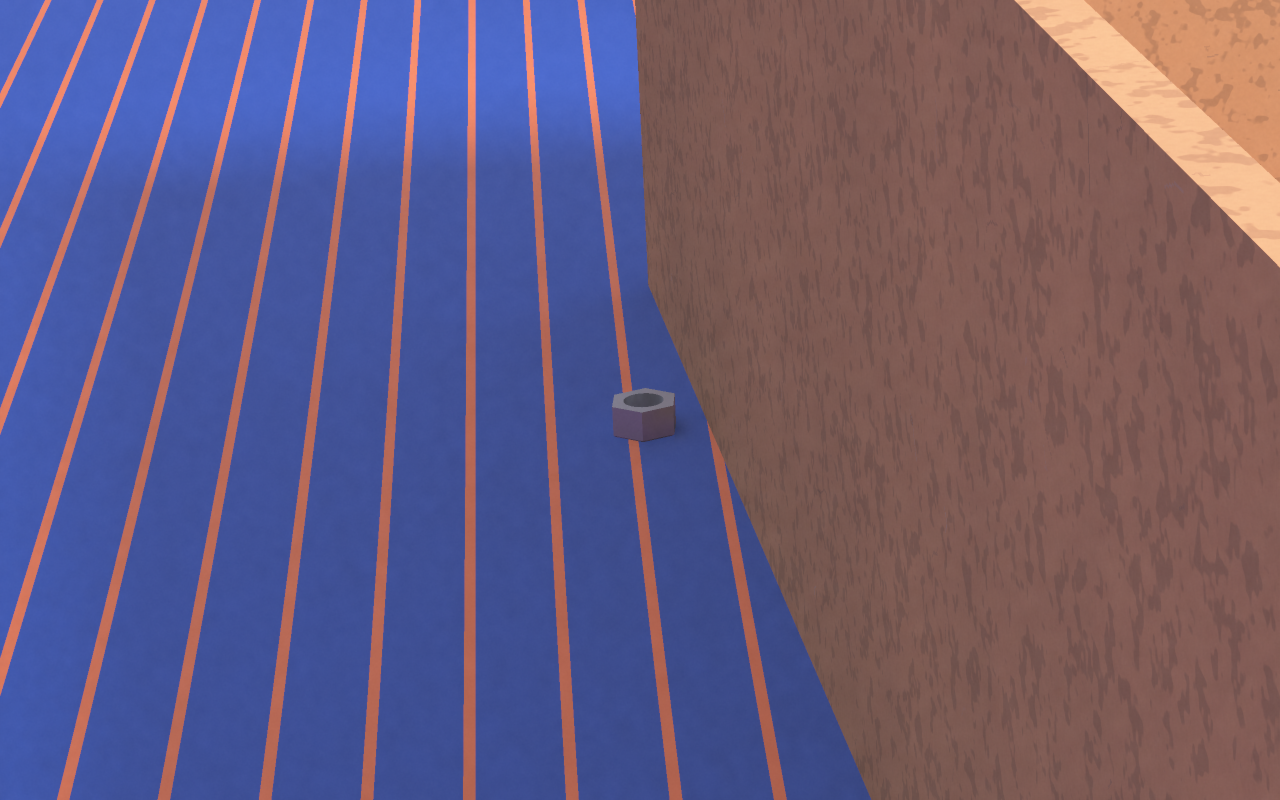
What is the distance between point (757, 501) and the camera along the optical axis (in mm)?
511

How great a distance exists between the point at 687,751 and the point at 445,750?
0.03m

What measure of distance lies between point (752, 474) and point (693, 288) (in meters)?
0.06

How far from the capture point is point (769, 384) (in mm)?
489

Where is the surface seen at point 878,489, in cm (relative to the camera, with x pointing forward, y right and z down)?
(40.9, 2.8, 1.0)

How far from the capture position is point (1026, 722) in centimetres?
33.9

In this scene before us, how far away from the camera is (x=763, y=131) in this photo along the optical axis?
1.555ft

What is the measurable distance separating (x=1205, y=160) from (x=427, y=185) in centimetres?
43.2

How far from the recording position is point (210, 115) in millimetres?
746

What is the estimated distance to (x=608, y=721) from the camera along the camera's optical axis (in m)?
0.46

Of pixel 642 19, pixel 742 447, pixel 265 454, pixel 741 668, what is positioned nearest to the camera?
pixel 741 668

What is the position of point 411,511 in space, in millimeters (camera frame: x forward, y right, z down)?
(530, -34, 17)

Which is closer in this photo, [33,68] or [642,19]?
[642,19]

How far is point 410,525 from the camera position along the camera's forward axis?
1.722ft

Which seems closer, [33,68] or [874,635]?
[874,635]

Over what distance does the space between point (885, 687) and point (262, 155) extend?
1.076 ft

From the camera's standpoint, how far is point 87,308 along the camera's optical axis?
628 mm

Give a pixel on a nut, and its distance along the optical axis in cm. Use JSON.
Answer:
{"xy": [644, 415], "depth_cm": 55.1}
